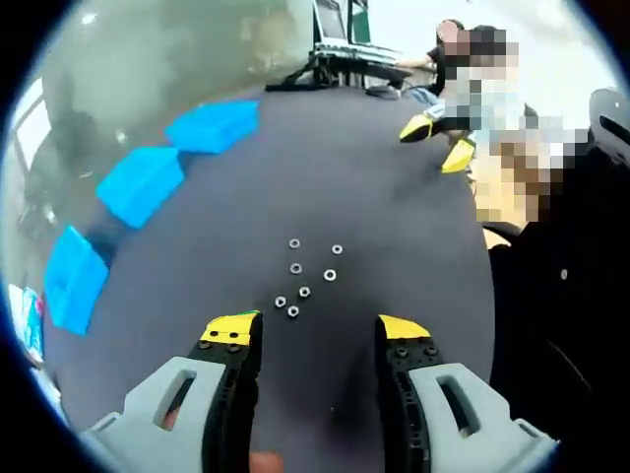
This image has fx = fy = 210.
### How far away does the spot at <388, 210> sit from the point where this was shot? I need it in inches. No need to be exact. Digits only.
9

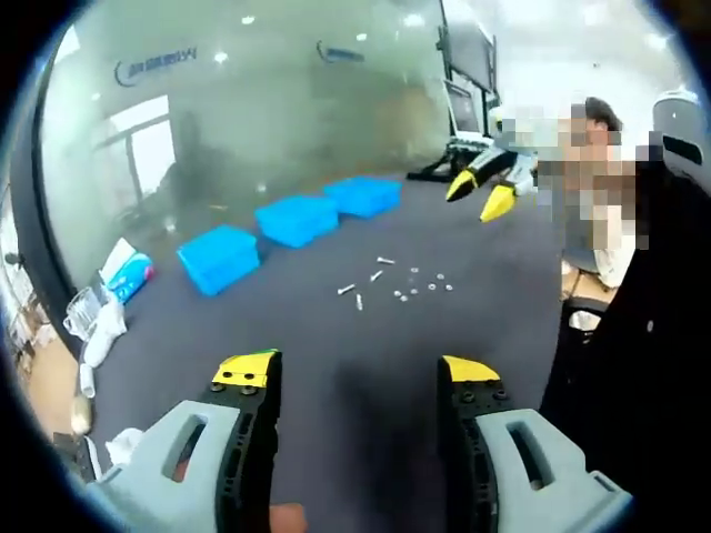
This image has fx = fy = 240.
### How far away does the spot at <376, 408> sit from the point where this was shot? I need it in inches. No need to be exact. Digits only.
6

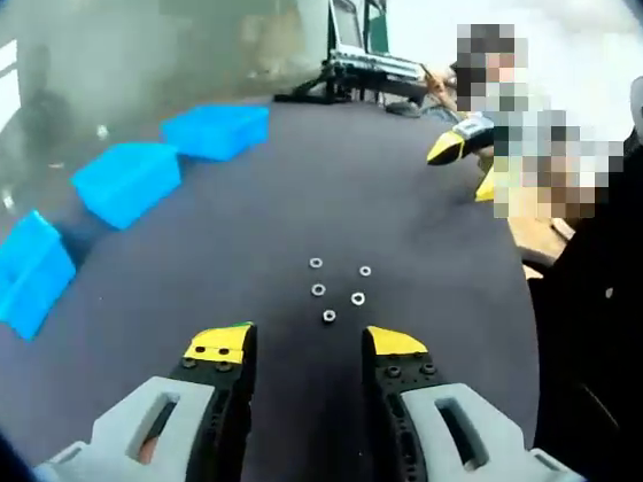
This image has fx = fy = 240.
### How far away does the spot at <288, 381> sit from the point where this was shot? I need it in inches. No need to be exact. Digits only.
5

